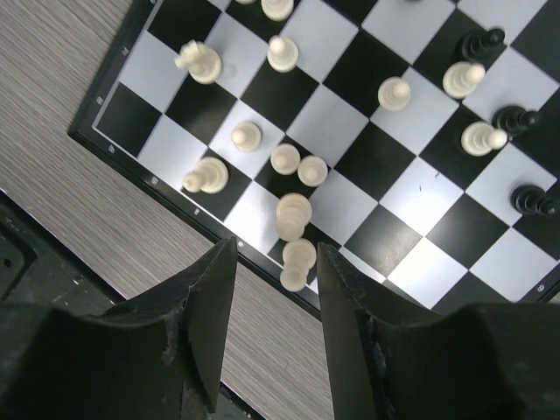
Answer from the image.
**Which side should I shove the black-and-white checkered chessboard @ (418, 213) from, right or left, so it slides out of the frame across the closer side edge?**
Left

**With image x growing to the right, if the target is the white pawn @ (481, 139) and the gripper is at the square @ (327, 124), is the error (target x minus gripper x) positive or negative?**
Positive

**Because of the white pawn @ (481, 139), which side of the frame is the risky lane, left or right?**
Right

